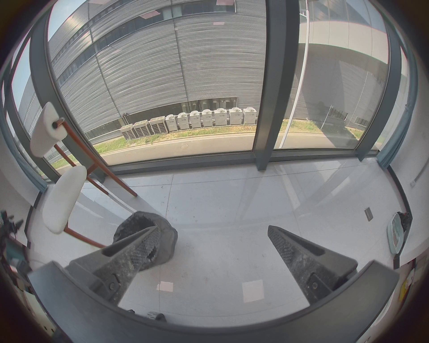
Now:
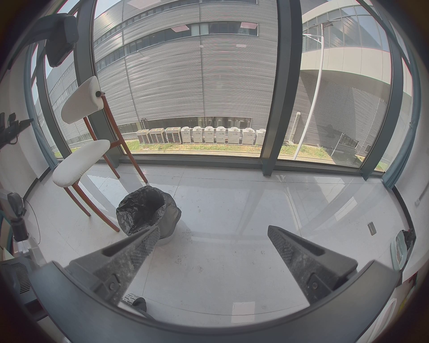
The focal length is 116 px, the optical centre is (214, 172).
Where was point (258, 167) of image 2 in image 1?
[252, 161]
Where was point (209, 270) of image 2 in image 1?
[216, 279]
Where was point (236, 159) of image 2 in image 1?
[227, 156]
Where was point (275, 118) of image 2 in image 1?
[266, 109]
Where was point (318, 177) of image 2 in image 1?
[313, 163]
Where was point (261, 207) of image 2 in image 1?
[258, 207]
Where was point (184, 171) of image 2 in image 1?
[172, 176]
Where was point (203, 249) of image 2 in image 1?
[206, 260]
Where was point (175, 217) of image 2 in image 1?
[172, 240]
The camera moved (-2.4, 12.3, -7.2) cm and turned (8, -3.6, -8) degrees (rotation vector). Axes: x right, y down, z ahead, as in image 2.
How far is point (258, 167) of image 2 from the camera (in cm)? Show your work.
In image 1: (252, 161)
Lens distortion: small
Without the rotation = (252, 161) rotated by (-8, 3.6, 8) degrees = (260, 183)
Shift in y = 183 - 167 = 16 px
Pixels from centre = 183 - 172 = 11 px
Depth = (focal length × move down - pixels from centre × move ahead) / shift = (116 × 12.3 - 11 × (-7.2)) / 16 = (1426.8 - (-79.2)) / 16 = 1506 / 16 = 94.1 cm
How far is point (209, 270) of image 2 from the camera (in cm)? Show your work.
In image 1: (216, 279)
Lens distortion: too large to triangulate
Depth by eye ≈ 43.3 cm
